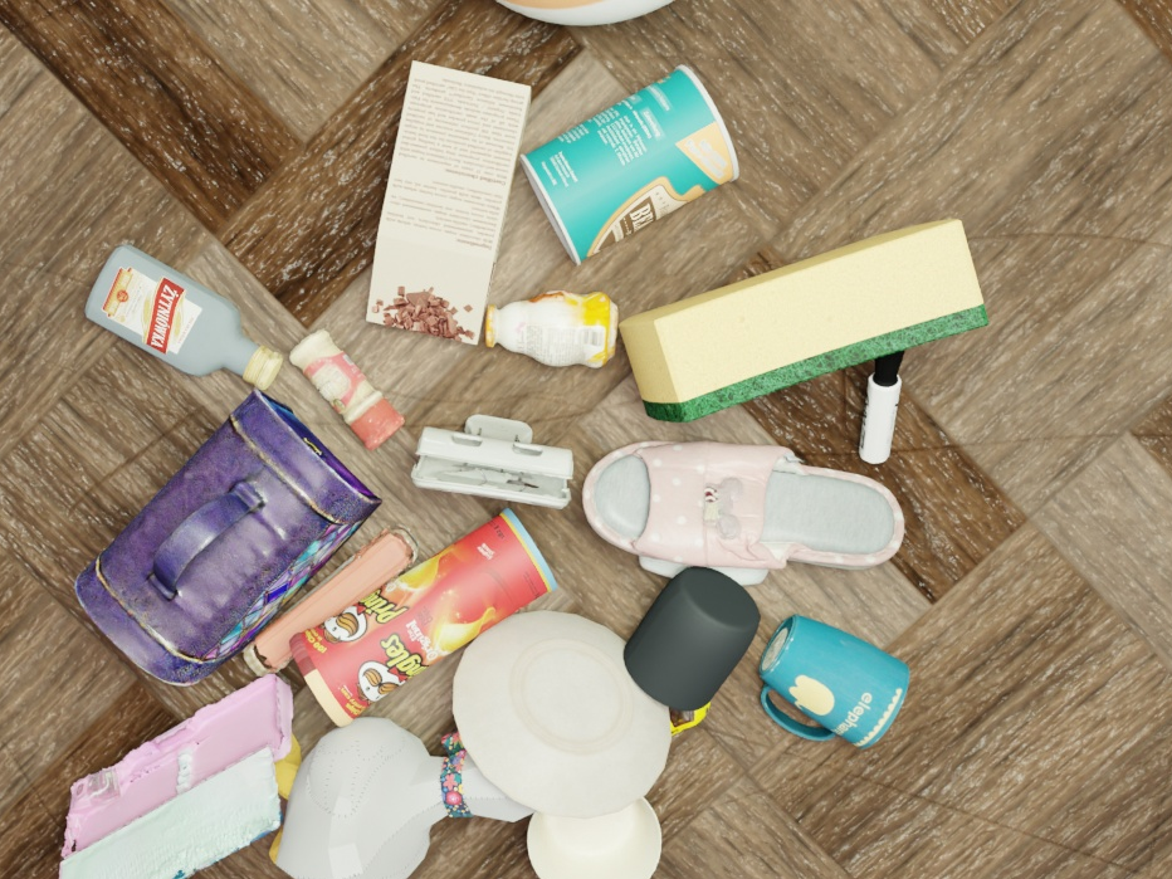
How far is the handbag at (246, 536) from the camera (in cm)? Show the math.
Opposite edges: (323, 443), (124, 655)
Actual span across the view: about 22.8 cm
Span in pixels = sqrt((323 - 124)^2 + (655 - 443)^2) = 291 px
Focal length: about 1150 px
Depth = focal length * actual span / span in pixels = 1150 * 22.8 / 291 = 90.1 cm
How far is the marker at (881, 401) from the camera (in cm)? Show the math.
Opposite edges: (888, 354), (873, 464)
Actual span across the view: about 9.1 cm
Span in pixels = sqrt((888 - 873)^2 + (464 - 354)^2) = 111 px
Depth = focal length * actual span / span in pixels = 1150 * 9.1 / 111 = 94.3 cm
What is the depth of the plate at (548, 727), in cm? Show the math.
Opposite edges: (452, 714), (668, 714)
Actual span across the view: about 17.8 cm
Span in pixels = 668 - 452 = 216 px
Depth = focal length * actual span / span in pixels = 1150 * 17.8 / 216 = 94.8 cm
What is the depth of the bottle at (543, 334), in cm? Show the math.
Opposite edges: (484, 327), (618, 330)
Actual span across the view: about 11.1 cm
Span in pixels = sqrt((618 - 484)^2 + (330 - 327)^2) = 134 px
Depth = focal length * actual span / span in pixels = 1150 * 11.1 / 134 = 95.3 cm
